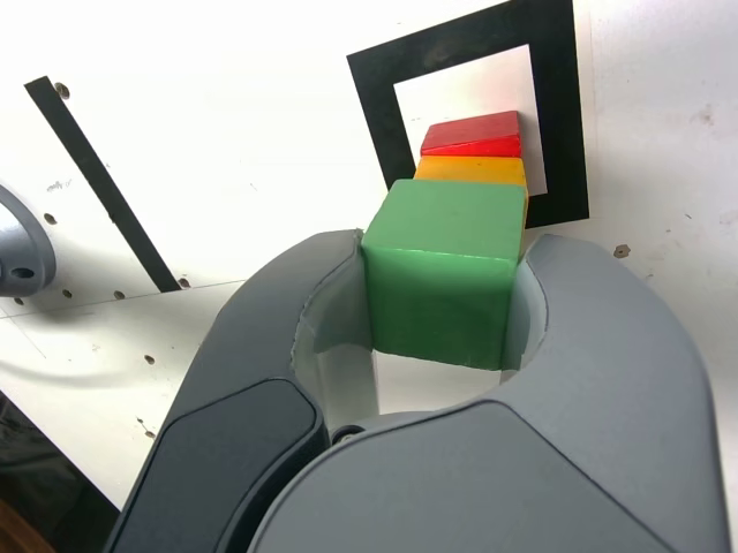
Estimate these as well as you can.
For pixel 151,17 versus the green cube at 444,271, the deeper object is pixel 151,17.
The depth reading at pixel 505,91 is 20.3cm.
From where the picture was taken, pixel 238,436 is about 6.8cm away.
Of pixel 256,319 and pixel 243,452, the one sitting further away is pixel 256,319.
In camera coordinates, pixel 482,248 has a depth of 10.3cm.
